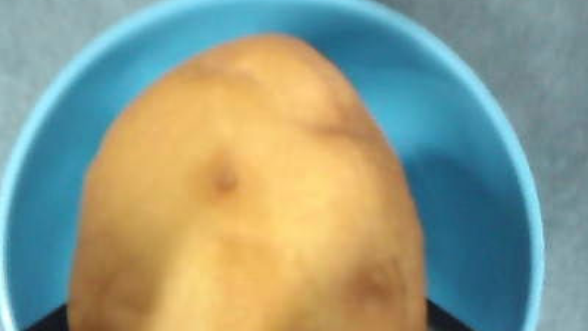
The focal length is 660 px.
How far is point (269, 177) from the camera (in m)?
0.090
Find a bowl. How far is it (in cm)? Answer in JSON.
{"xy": [468, 194], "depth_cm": 16.8}
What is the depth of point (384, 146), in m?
0.105
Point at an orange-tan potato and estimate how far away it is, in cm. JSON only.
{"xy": [247, 280], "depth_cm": 8.3}
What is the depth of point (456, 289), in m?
0.171
